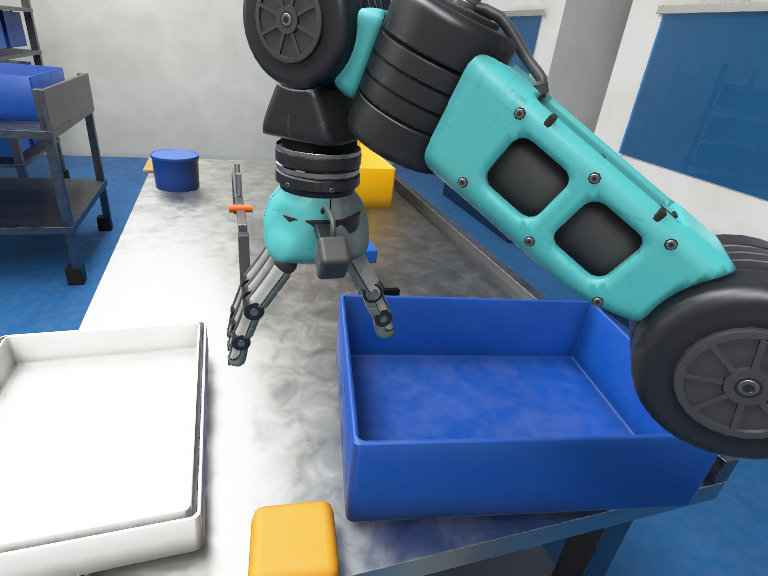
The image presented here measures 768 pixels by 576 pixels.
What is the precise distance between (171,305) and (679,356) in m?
0.994

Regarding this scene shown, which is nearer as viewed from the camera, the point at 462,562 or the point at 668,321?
the point at 668,321

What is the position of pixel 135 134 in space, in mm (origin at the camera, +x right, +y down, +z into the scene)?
(-2731, -1687, 5174)

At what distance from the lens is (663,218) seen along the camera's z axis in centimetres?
23.1

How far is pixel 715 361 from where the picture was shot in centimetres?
22.9

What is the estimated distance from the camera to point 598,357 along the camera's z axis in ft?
2.937

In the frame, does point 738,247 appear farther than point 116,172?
No

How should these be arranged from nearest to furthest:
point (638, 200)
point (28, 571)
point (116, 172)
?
point (638, 200) < point (28, 571) < point (116, 172)

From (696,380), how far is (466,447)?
0.362 meters

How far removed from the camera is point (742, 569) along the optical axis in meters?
1.544

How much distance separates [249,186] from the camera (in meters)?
1.845

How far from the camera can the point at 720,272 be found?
22.9cm

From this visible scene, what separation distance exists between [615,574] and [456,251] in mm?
1136

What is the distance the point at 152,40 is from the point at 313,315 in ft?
16.720

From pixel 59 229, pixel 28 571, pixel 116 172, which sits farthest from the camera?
pixel 116 172

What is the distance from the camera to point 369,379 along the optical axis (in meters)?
0.853

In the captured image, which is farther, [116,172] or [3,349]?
[116,172]

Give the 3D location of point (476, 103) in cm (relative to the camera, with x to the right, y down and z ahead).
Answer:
(4.8, -9.5, 24.3)

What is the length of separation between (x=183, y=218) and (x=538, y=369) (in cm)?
114.8

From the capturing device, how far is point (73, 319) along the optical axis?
241.4cm

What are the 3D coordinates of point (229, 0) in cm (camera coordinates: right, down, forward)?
(-159.6, -296.9, 486.2)

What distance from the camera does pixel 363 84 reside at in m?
0.273

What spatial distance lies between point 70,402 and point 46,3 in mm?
5418
